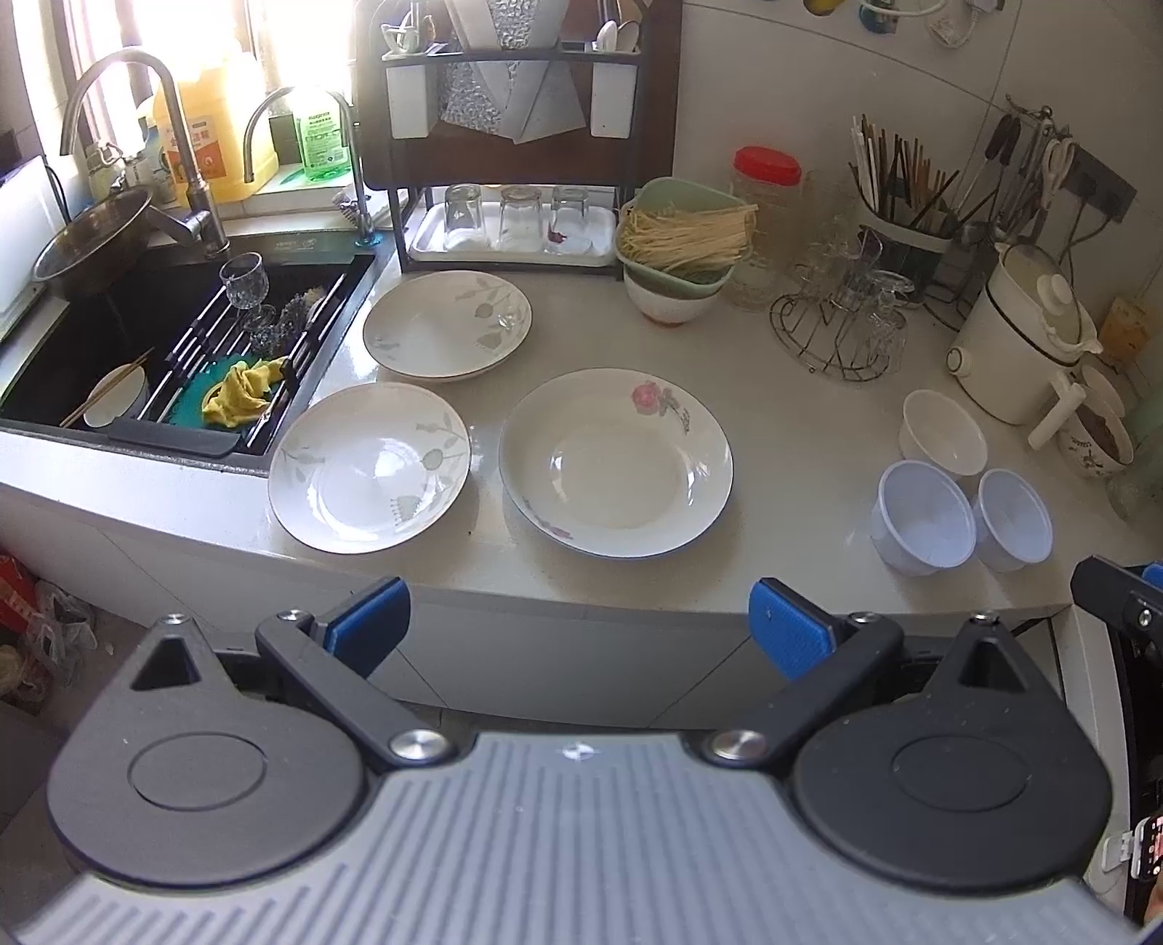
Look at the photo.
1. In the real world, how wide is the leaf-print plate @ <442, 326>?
18.3cm.
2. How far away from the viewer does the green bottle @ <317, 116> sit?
65.2cm.
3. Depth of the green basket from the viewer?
56.5cm.
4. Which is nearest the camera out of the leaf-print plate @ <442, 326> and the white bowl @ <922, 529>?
The white bowl.
